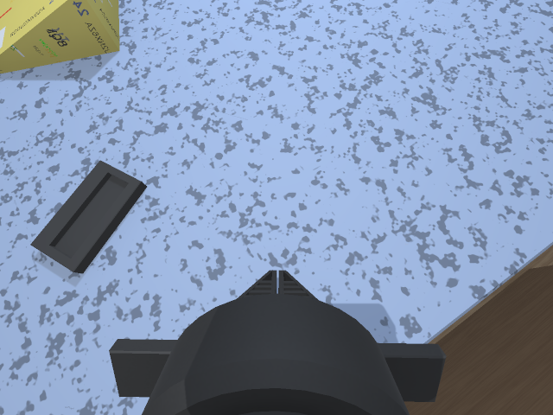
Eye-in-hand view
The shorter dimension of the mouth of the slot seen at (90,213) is 1.9 cm.
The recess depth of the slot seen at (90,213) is 0.5 cm.
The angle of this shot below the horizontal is 70°.
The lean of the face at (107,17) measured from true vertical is 0°.
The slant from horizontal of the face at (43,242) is 0°.
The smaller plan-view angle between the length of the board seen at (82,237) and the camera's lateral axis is 62°.
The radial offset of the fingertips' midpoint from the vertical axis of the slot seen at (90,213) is 13.5 cm.
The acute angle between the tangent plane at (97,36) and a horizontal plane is 90°.
